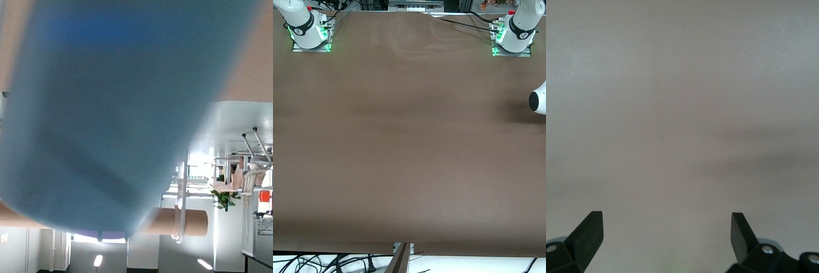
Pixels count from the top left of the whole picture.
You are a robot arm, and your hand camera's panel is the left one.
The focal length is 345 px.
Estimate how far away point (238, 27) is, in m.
0.116
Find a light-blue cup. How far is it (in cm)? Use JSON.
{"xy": [117, 90], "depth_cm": 10.8}
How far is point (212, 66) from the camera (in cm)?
11.5
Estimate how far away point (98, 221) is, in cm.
11.5
